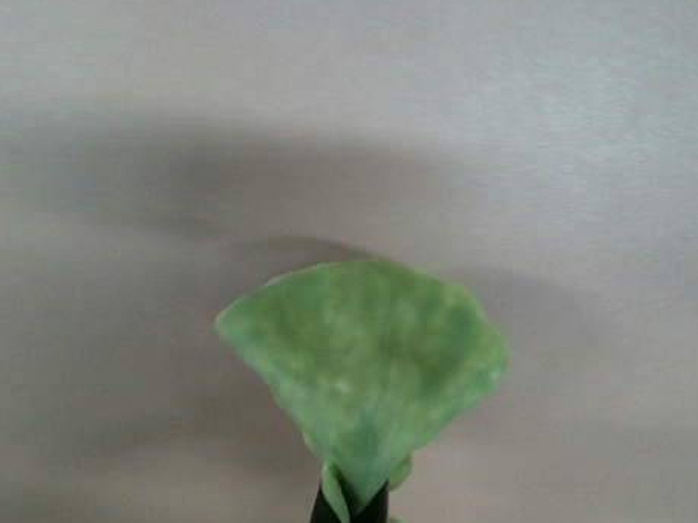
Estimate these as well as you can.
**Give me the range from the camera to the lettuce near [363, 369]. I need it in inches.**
It's roughly 6.3 inches from the lens.

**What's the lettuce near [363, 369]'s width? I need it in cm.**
My estimate is 6.0 centimetres.

